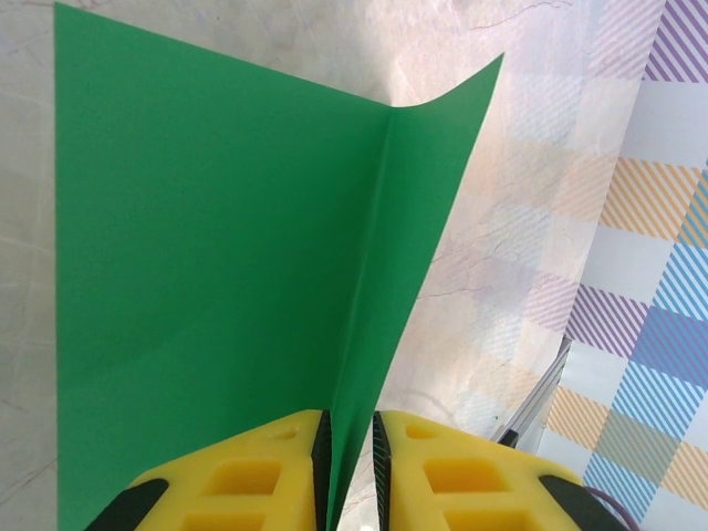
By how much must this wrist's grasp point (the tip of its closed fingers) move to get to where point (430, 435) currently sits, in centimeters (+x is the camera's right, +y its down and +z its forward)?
(1.4, -0.6, -1.7)

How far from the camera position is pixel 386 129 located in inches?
5.36

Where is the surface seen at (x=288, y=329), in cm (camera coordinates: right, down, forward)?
(-1.9, 1.9, 13.5)

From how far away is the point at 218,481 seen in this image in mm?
67

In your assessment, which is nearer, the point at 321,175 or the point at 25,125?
the point at 25,125

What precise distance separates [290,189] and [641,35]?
418 mm

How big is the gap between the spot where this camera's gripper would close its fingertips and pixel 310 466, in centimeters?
2.6

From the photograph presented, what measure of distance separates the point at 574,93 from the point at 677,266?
353 millimetres

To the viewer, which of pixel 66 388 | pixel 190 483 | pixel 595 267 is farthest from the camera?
pixel 595 267

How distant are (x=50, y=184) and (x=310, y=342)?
89 mm

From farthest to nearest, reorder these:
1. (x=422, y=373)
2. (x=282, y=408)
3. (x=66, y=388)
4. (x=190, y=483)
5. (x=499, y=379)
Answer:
(x=499, y=379) > (x=422, y=373) > (x=282, y=408) > (x=66, y=388) > (x=190, y=483)

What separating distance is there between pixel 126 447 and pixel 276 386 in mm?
46

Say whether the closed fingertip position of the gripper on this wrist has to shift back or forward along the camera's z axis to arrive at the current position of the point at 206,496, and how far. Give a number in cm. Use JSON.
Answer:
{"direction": "back", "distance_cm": 3.3}

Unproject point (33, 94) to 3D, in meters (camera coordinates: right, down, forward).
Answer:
(-0.052, -0.028, 0.071)

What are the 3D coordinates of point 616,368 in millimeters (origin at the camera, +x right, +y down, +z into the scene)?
(373, 142, 597)

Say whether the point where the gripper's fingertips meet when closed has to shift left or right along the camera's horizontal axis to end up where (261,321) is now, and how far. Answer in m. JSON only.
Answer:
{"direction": "left", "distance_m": 0.026}

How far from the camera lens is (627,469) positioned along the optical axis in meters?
0.625

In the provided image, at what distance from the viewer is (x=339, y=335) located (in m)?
0.155

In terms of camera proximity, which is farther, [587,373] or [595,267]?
[587,373]

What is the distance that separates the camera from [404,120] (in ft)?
0.425

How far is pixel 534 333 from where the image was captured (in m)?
0.426

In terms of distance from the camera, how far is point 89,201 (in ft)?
0.271

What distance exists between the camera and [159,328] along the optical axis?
0.103 metres

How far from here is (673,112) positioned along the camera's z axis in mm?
476

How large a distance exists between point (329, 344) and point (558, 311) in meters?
0.407

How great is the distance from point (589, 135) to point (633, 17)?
0.096 m

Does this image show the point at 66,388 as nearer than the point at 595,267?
Yes
